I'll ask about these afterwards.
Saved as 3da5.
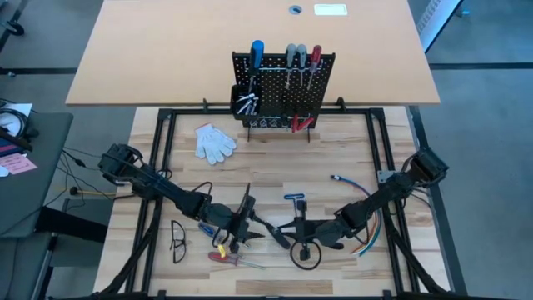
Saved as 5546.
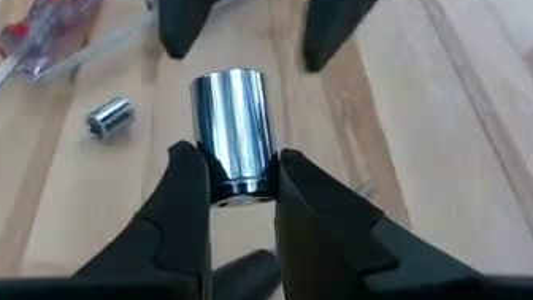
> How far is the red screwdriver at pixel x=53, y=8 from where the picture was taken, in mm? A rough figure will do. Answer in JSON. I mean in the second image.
{"estimate_mm": 290}
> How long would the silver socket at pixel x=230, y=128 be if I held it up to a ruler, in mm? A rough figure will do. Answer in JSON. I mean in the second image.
{"estimate_mm": 27}
